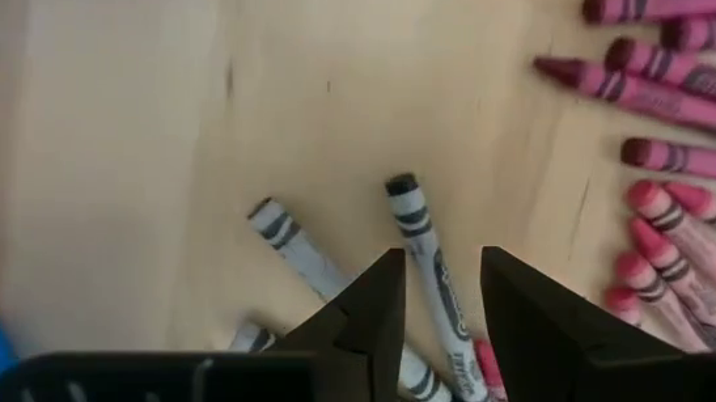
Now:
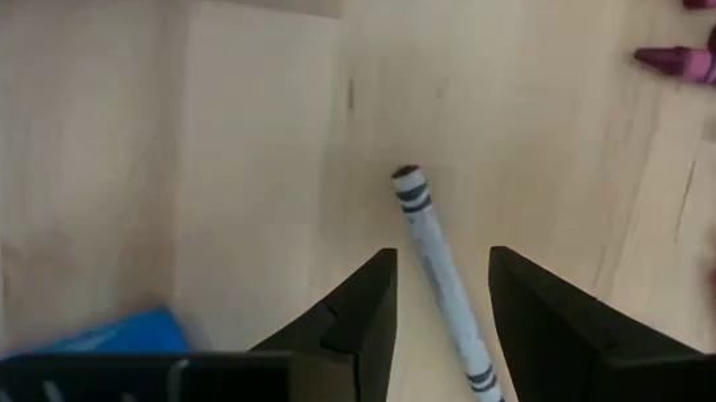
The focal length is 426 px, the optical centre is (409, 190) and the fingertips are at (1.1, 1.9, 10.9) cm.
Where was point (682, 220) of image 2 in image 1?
[576, 238]
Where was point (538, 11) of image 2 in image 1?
[439, 8]
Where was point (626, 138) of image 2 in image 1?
[523, 148]
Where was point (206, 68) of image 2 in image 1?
[54, 36]
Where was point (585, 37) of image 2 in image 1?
[486, 40]
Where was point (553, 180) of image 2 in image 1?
[447, 189]
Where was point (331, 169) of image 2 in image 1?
[203, 166]
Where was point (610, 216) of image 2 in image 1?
[505, 230]
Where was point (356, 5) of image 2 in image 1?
out of view
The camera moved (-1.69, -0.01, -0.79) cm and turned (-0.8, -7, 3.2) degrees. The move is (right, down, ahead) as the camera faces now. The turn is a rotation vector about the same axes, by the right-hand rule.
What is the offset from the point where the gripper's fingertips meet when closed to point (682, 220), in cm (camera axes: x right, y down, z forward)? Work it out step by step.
Same point in image 1: (576, 238)
Lens distortion: small
Corrected for the turn = (576, 238) rotated by (0.8, 7, -3.2) degrees = (642, 223)
Disparity in x = 642 − 682 = -40 px
Pixels from centre = 642 − 409 = 233 px
Depth = (focal length × move right − pixels from centre × move ahead) ÷ disparity = (426 × (-1.69) − 233 × (-0.79)) ÷ (-40) = (-719.94 − (-184.07)) ÷ (-40) = -535.87 ÷ (-40) = 13.4 cm
Right of the camera = (x − centre x) × depth ÷ focal length = (682 − 409) × 13.4 ÷ 426 = 8.6 cm
Down from the camera = (y − centre y) × depth ÷ focal length = (220 − 190) × 13.4 ÷ 426 = 0.9 cm
From the fingertips = (right, down, depth) − fingertips = (8.6, 0.9, 13.4) − (1.1, 1.9, 10.9) = (7.5, -1.0, 2.5) cm
Between the fingers? no
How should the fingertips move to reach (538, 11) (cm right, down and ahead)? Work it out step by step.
Same point in image 1: (439, 8)
Lens distortion: small
Corrected for the turn = (439, 8) rotated by (0.8, 7, -3.2) degrees = (482, -5)
Disparity in x = 482 − 538 = -56 px
Pixels from centre = 482 − 409 = 73 px
Depth = (focal length × move right − pixels from centre × move ahead) ÷ disparity = (426 × (-1.69) − 73 × (-0.79)) ÷ (-56) = (-719.94 − (-57.67)) ÷ (-56) = -662.27 ÷ (-56) = 11.8 cm
Right of the camera = (x − centre x) × depth ÷ focal length = (538 − 409) × 11.8 ÷ 426 = 3.6 cm
Down from the camera = (y − centre y) × depth ÷ focal length = (11 − 190) × 11.8 ÷ 426 = -5.0 cm
From the fingertips = (right, down, depth) − fingertips = (3.6, -5.0, 11.8) − (1.1, 1.9, 10.9) = (2.5, -6.9, 0.9) cm
Between the fingers? no
